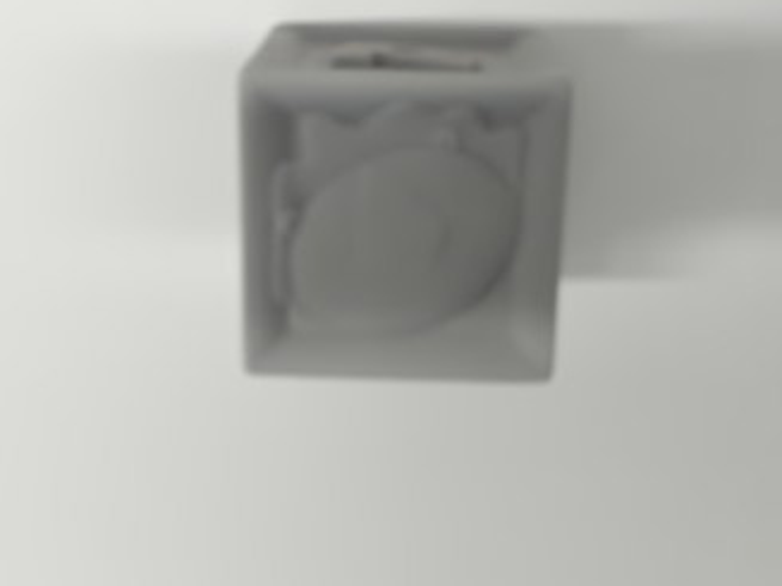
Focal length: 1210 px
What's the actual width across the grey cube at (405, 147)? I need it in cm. 5.2 cm or so.
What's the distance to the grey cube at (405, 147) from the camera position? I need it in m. Around 0.196 m.
